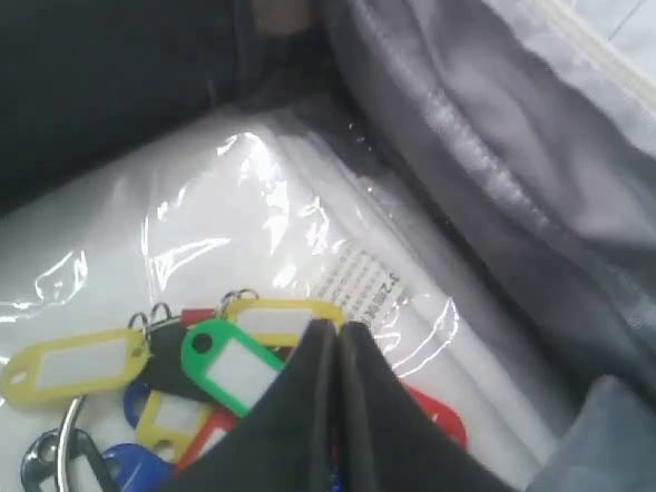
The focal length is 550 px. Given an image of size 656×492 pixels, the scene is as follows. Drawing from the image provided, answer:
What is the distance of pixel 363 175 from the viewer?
261 millimetres

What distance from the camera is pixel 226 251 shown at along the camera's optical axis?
229 millimetres

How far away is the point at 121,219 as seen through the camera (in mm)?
228

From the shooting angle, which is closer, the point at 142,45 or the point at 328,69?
the point at 142,45

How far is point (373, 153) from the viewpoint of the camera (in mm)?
268

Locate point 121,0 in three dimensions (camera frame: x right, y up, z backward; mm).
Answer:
(-72, 86, -190)

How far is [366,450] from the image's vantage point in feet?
0.239

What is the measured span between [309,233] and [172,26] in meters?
0.099

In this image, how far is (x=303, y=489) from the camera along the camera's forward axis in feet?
0.205

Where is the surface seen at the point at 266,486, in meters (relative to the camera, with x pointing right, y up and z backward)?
(-0.007, -0.027, -0.063)

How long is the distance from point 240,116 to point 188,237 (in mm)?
71

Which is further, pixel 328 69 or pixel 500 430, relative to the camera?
pixel 328 69

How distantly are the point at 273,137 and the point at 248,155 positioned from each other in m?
0.016

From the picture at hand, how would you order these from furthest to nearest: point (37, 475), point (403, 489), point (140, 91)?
point (140, 91), point (37, 475), point (403, 489)

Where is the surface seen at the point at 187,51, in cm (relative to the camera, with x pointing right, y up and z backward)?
(-5.9, 8.1, -22.8)

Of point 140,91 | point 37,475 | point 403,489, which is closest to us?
point 403,489

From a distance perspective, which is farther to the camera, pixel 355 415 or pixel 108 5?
pixel 108 5

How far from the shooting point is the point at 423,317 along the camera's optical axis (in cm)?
22.9

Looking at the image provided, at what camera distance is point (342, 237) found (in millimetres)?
240

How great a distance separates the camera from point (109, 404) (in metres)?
0.196

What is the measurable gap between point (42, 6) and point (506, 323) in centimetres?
20.7

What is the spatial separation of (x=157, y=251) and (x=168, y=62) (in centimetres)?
7.8

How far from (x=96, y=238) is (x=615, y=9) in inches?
18.05
